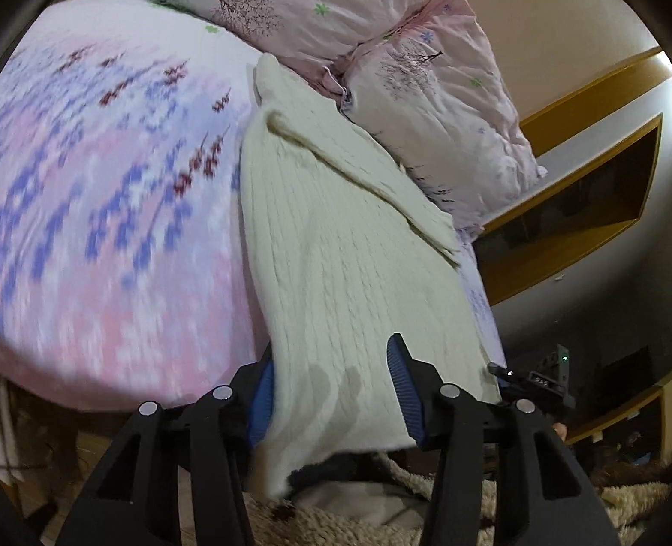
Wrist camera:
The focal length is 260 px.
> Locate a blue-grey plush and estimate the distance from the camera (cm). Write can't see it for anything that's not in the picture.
can't see it
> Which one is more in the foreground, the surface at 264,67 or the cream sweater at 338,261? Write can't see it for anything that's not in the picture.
cream sweater at 338,261
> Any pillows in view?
Yes
